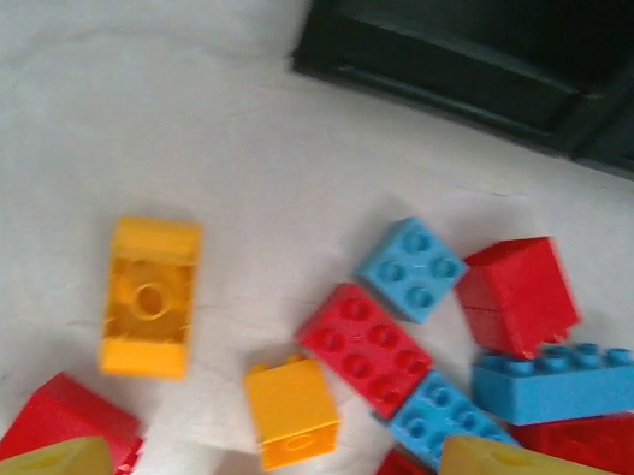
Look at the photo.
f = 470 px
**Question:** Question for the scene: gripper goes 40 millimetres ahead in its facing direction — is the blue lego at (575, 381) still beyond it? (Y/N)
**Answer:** Y.

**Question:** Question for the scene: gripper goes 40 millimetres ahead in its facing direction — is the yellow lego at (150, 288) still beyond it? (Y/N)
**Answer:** Y.

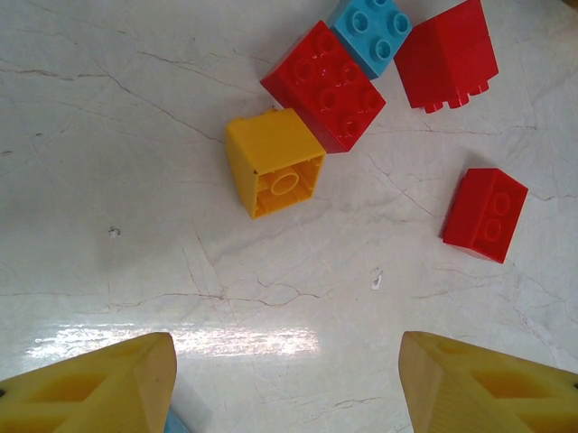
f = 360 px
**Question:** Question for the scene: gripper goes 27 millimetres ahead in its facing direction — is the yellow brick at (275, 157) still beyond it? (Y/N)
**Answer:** Y.

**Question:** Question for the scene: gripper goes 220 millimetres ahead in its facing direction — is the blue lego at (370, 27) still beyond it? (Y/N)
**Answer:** N.

